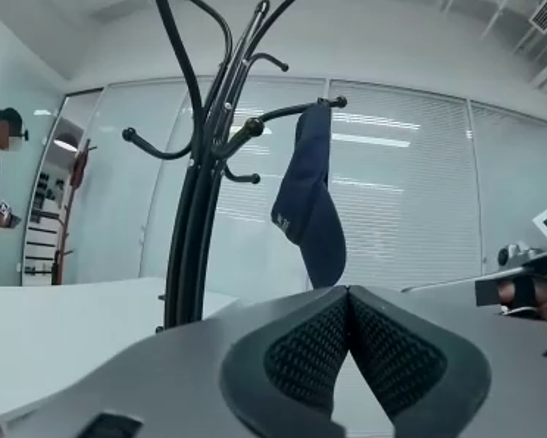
The spot at pixel [481, 234] to the cap seen at [309, 206], how far? [inches] Round it.
54 inches
What is the depth value of the rack pole seen at [193, 244]? [inches] Round it.
11 inches
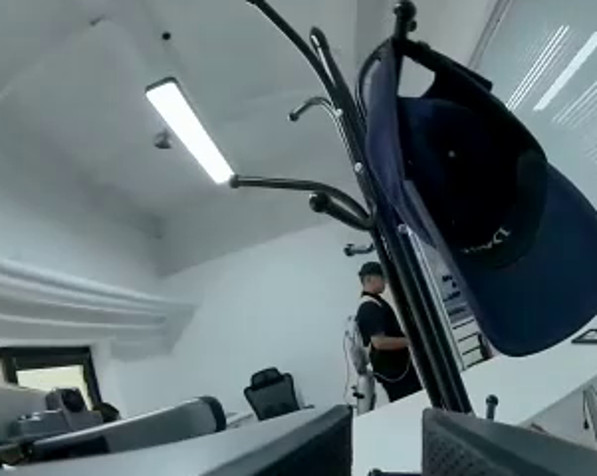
The spot at pixel [572, 86] to the spot at pixel [183, 42], how far? [inches] Round it.
92 inches
What is the depth value of the spot at pixel [151, 373]? [inches] Round it.
123 inches
